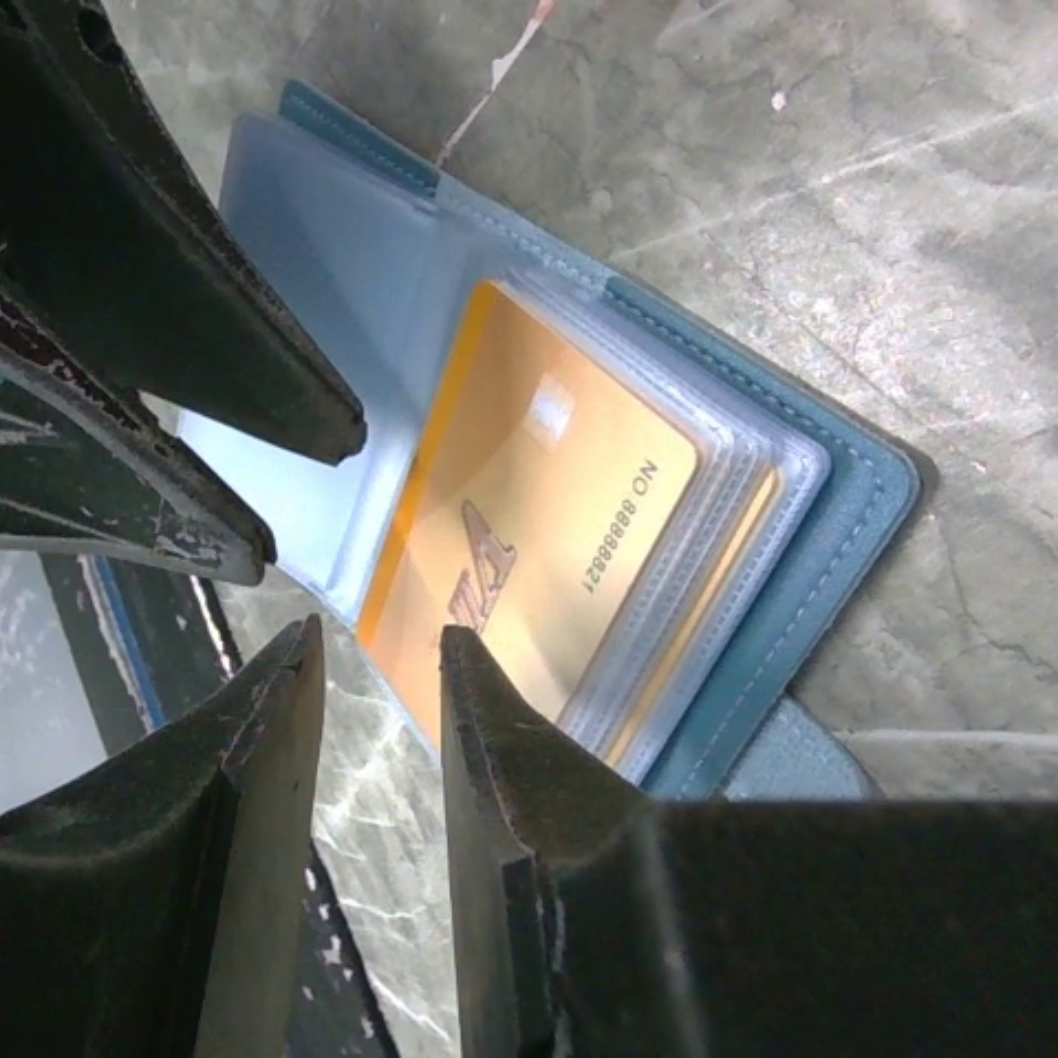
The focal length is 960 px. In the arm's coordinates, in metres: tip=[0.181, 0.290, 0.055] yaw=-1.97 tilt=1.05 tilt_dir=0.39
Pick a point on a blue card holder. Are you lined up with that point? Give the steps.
Blue card holder: pixel (353, 247)
Where the gripper would land, going straight down: (513, 609)
Gap right in the picture ≈ -0.050 m
Gap up in the picture ≈ 0.064 m
Picture right, in the arm's axes = (cos(yaw), sin(yaw)) = (cos(-1.97), sin(-1.97)) = (-0.389, -0.921)
Picture up, in the arm's axes = (-sin(yaw), cos(yaw)) = (0.921, -0.389)
Move = gap right × picture right + gap up × picture up = -0.050 × (-0.389, -0.921) + 0.064 × (0.921, -0.389) = (0.078, 0.021) m
Target = tip + move = (0.181, 0.290) + (0.078, 0.021) = (0.259, 0.311) m
Distance to move = √(0.078² + 0.021²) = 0.081 m
Lined up (within 0.02 m)? 0.081 ≥ 0.02, so no
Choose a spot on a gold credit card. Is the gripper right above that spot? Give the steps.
Gold credit card: pixel (556, 463)
Where the gripper would land, going straight down: (513, 609)
Gap right in the picture ≈ 0.008 m
Gap up in the picture ≈ 0.026 m
Picture right, in the arm's axes = (cos(yaw), sin(yaw)) = (cos(-1.97), sin(-1.97)) = (-0.389, -0.921)
Picture up, in the arm's axes = (-sin(yaw), cos(yaw)) = (0.921, -0.389)
Move = gap right × picture right + gap up × picture up = 0.008 × (-0.389, -0.921) + 0.026 × (0.921, -0.389) = (0.021, -0.017) m
Target = tip + move = (0.181, 0.290) + (0.021, -0.017) = (0.202, 0.273) m
Distance to move = √(0.021² + (-0.017)²) = 0.027 m
Lined up (within 0.02 m)? 0.027 ≥ 0.02, so no
